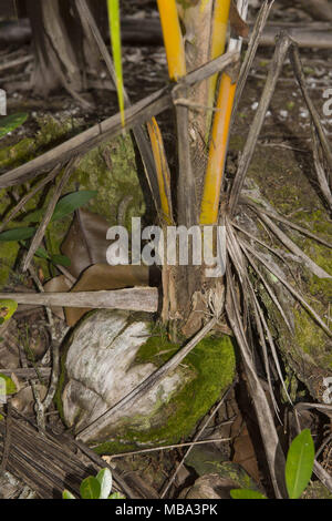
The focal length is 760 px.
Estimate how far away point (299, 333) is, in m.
1.04
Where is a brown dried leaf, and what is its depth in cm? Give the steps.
Location: (109, 283)
Edges: (65, 308), (146, 266)
Size in the image = sqrt((146 - 65)**2 + (308 - 266)**2) = 91 px
True size ~ 13.9 cm
Depth = focal length * true size / size in the image = 760 * 13.9 / 91 = 116.1 cm
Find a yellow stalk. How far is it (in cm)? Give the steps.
Location: (217, 152)
Edges: (207, 224), (228, 75)
Size in the image = sqrt((228 - 207)**2 + (224 - 75)**2) = 150 px
True size ~ 18.2 cm
Depth = focal length * true size / size in the image = 760 * 18.2 / 150 = 92.2 cm
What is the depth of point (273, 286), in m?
1.05
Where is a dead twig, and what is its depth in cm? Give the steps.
Location: (49, 212)
Edges: (23, 271), (75, 156)
Size in the image = sqrt((75 - 23)**2 + (271 - 156)**2) = 126 px
True size ~ 15.9 cm
Depth = focal length * true size / size in the image = 760 * 15.9 / 126 = 95.9 cm
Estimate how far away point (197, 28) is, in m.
0.87
